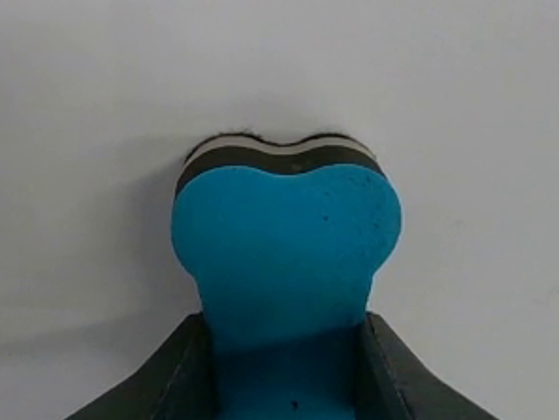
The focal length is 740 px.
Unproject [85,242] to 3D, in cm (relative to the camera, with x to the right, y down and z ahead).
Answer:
(-3.8, 0.6, 14.5)

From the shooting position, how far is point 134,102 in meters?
0.135

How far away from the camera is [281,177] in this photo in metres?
0.126

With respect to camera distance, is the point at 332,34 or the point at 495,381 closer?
the point at 332,34

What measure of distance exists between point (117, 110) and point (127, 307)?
41 millimetres

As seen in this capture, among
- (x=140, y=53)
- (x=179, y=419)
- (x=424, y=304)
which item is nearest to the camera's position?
(x=179, y=419)

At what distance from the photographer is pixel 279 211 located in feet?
0.419

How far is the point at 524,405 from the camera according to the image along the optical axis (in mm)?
165

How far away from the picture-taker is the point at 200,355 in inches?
4.94

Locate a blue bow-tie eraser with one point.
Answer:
(287, 234)

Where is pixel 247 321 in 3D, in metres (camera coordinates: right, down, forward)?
(-0.006, 0.021, 0.137)

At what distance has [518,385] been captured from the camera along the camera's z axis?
16.2 centimetres

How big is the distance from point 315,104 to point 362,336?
0.043 metres

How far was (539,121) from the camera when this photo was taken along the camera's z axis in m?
0.140

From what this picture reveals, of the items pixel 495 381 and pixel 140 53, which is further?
pixel 495 381

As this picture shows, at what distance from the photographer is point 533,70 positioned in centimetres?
13.6

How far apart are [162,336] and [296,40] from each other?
6.6 cm

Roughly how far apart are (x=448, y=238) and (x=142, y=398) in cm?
7.4
